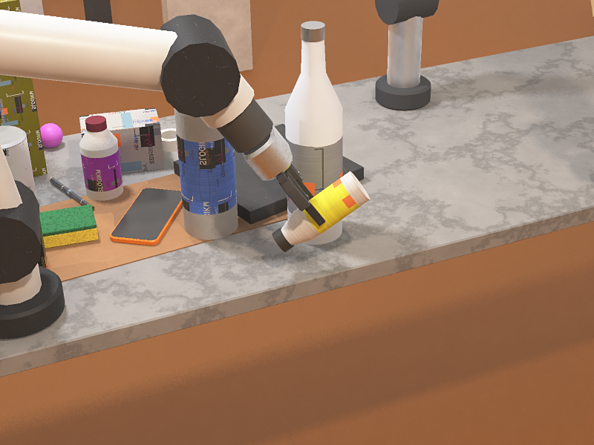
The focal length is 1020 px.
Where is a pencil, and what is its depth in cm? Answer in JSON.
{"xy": [70, 192], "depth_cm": 151.9}
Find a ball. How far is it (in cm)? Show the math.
Position in the image: (51, 135)
Opposite edges: (50, 123), (54, 147)
Apparent size = √((54 - 50)² + (147 - 123)²) = 24 px
Physical size ≈ 3.9 cm
Distance from the camera = focal length · physical size / apparent size = 1020 · 3.9 / 24 = 165.8 cm
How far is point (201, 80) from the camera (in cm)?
114.8
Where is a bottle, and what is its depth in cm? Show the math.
Position in the image: (100, 160)
Opposite edges: (95, 115), (105, 199)
Apparent size = √((105 - 95)² + (199 - 115)²) = 85 px
Physical size ≈ 12.6 cm
Distance from the camera = focal length · physical size / apparent size = 1020 · 12.6 / 85 = 151.2 cm
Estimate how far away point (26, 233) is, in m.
1.17
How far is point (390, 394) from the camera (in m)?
2.07
